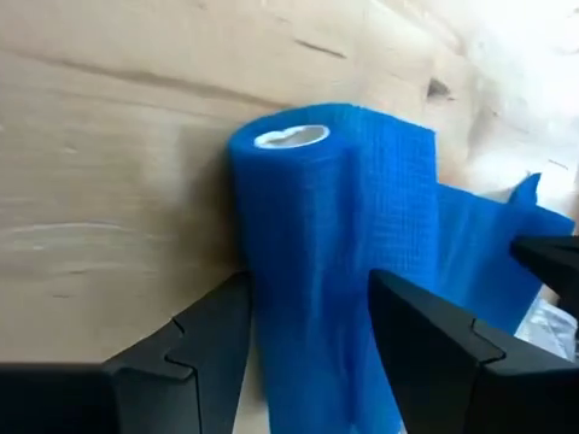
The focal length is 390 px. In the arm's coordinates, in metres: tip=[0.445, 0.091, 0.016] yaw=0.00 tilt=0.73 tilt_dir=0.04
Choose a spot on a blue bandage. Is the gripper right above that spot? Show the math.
Blue bandage: pixel (335, 229)
Spot straight below the gripper: (314, 288)
Gap right in the image ~ 0.007 m
Gap up in the image ~ 0.016 m
Image right, in the arm's axes = (cos(yaw), sin(yaw)) = (cos(0.00), sin(0.00)) = (1.000, 0.000)
Image up, in the arm's axes = (-sin(yaw), cos(yaw)) = (0.000, 1.000)
Move = gap right * image right + gap up * image up = 0.007 * (1.000, 0.000) + 0.016 * (0.000, 1.000) = (0.007, 0.016) m
Target = tip + move = (0.445, 0.091) + (0.007, 0.016) = (0.452, 0.107) m
Length of the move = sqrt(0.007**2 + 0.016**2) = 0.017 m
Lined up (within 0.02 m)? 0.017 < 0.02, so yes
